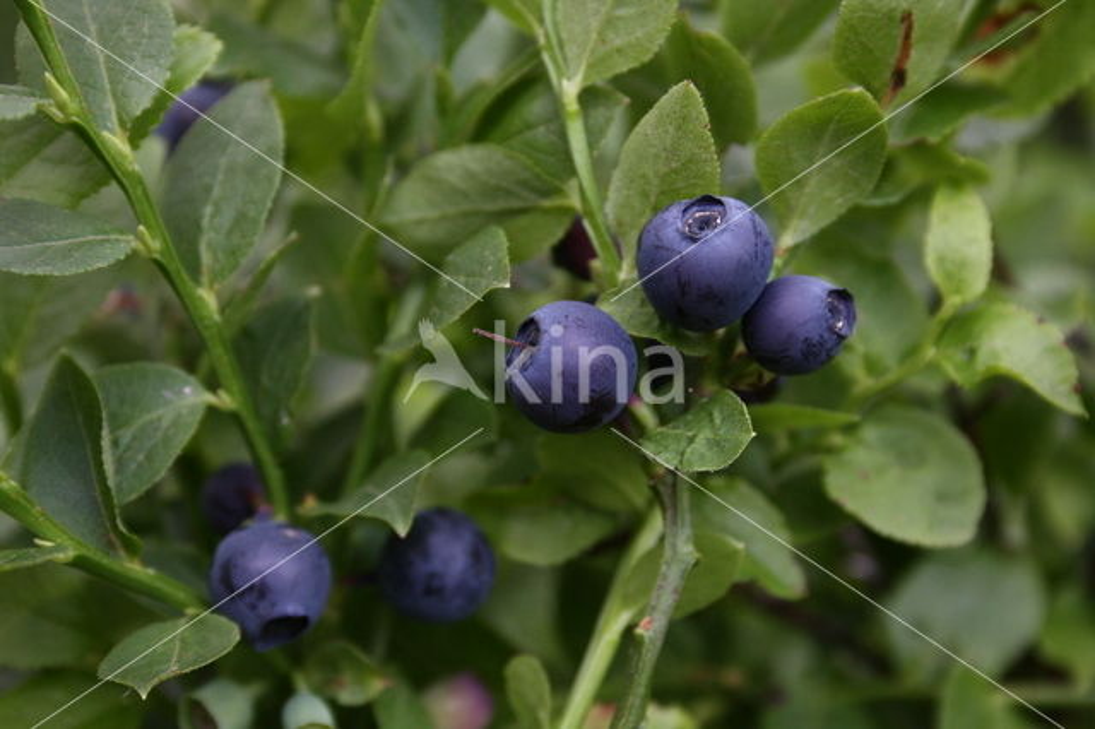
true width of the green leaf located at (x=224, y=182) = 7 millimeters
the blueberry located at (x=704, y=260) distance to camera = 113 millimeters
